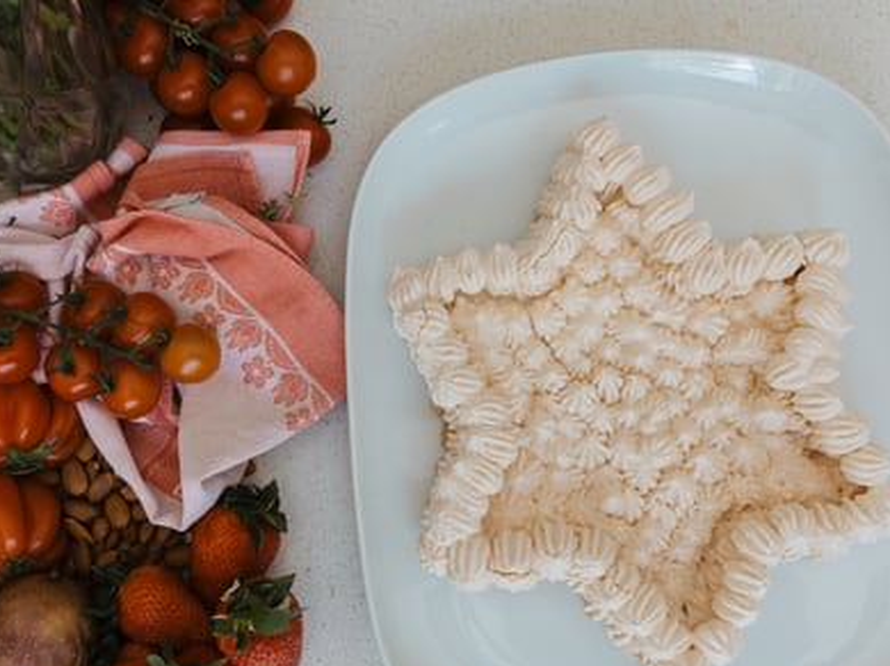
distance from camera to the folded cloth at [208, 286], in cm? 70.3 cm
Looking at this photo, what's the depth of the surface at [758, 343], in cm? 66.4 cm
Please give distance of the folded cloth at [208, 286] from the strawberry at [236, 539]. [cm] 11.9 cm
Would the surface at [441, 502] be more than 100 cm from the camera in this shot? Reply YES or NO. NO
